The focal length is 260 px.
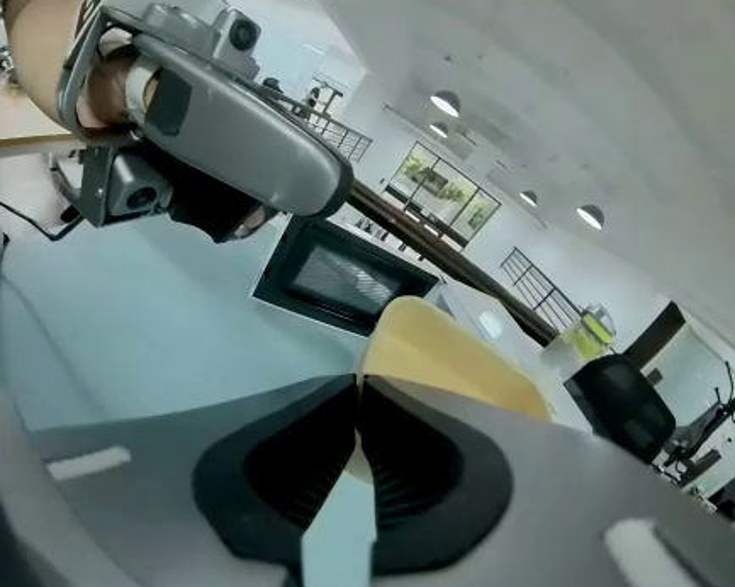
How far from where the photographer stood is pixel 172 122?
6.6 centimetres

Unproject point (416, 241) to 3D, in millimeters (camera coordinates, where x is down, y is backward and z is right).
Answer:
(-171, -838, 166)

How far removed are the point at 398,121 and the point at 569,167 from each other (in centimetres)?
506.4

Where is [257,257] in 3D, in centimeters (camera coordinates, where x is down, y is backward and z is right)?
(-9.4, -65.7, -30.0)

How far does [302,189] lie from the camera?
8.2cm

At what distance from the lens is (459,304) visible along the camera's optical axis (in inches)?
22.01

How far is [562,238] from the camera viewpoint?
232.28 inches

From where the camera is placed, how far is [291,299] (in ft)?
1.847

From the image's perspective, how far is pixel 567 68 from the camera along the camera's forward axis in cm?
220.4

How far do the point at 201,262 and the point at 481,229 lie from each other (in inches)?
322.44

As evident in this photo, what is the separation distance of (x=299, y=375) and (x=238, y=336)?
0.141 m

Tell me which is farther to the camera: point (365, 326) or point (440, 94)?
point (440, 94)

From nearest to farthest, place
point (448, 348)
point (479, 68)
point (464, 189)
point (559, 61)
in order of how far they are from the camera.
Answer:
point (448, 348)
point (559, 61)
point (479, 68)
point (464, 189)

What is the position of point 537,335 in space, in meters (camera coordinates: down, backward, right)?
(0.176, -0.900, 0.651)

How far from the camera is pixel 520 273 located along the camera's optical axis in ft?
21.742

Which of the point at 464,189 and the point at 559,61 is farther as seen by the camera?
the point at 464,189

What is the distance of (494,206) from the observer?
7.067 meters

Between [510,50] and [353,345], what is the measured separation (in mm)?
4831

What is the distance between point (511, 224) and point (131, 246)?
8.532 m

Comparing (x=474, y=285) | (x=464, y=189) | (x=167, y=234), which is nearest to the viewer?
(x=167, y=234)

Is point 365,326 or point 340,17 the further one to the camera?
point 340,17

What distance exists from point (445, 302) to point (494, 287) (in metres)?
0.384

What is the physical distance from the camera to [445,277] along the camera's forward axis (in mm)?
610
